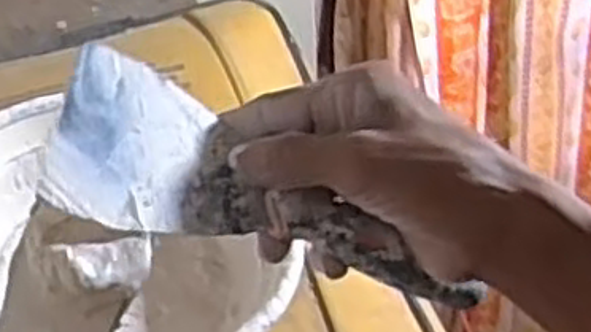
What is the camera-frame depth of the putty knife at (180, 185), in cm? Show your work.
Opposite edges: (61, 110), (484, 297)
Actual span across the line of sight ≈ 19.5 cm
Span in the image = sqrt((484 - 61)^2 + (297 - 110)^2) = 462 px
Focal length ≈ 1040 px
Distance = focal length * actual span / span in the image = 1040 * 19.5 / 462 = 43.9 cm
